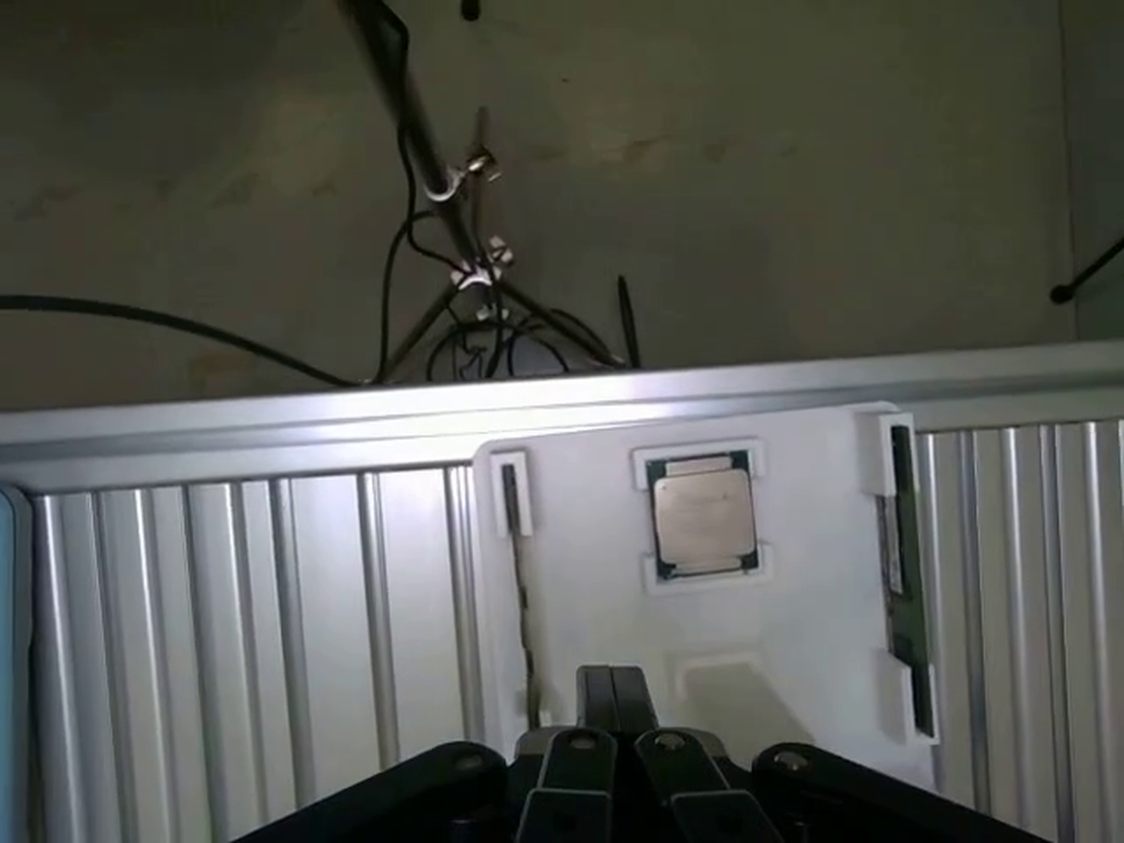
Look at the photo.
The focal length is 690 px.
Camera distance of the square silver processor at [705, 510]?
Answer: 29.5 cm
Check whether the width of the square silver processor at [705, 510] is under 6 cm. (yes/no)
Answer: Yes
